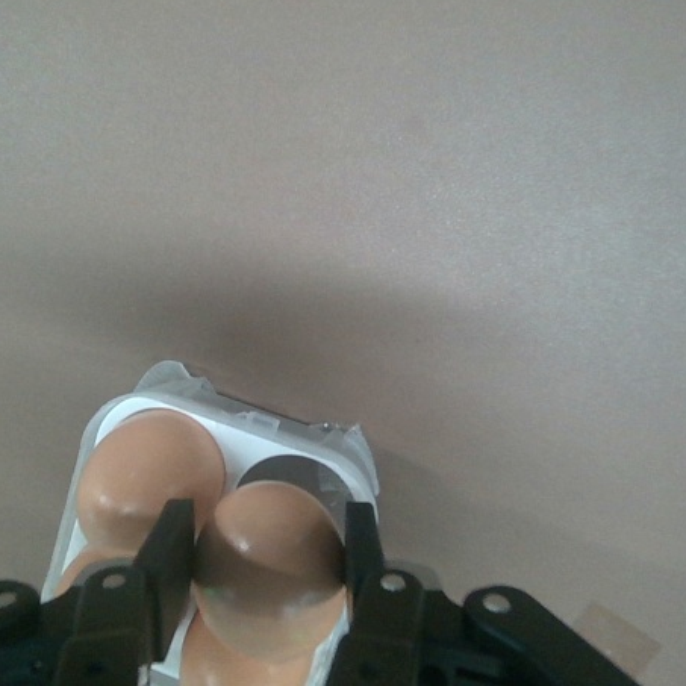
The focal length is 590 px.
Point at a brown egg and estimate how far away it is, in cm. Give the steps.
Pixel: (158, 458)
Edge pixels: (78, 500), (219, 454)
Apparent size = √((219 − 78)² + (500 − 454)²) = 148 px
Physical size ≈ 4.3 cm
Distance from the camera = focal length × physical size ÷ apparent size = 590 × 4.3 ÷ 148 = 17.1 cm
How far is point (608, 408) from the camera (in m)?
0.20
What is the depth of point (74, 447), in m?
0.23
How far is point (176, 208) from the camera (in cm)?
21.9
